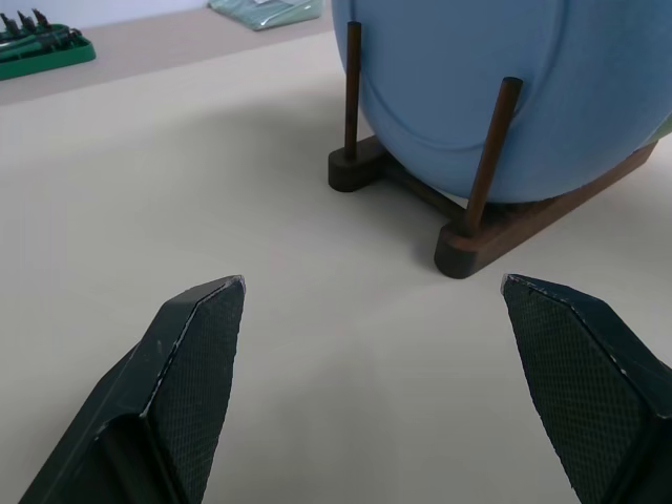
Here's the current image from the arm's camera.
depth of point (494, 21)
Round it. approx. 16 centimeters
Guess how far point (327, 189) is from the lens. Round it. approx. 26 centimeters
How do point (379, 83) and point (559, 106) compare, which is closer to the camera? point (559, 106)
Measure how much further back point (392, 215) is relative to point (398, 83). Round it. approx. 4 centimeters
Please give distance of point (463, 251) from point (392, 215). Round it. approx. 6 centimeters
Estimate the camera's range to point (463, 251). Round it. approx. 20 centimeters
